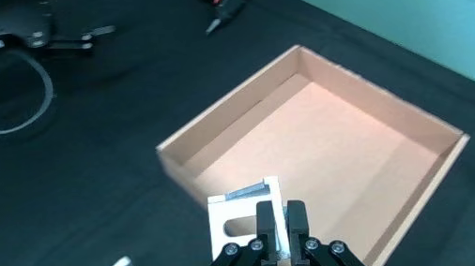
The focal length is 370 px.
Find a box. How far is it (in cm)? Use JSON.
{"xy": [353, 151], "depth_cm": 37.0}
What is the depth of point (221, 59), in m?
0.47
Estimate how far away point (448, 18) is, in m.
0.70
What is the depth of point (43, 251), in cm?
30.5
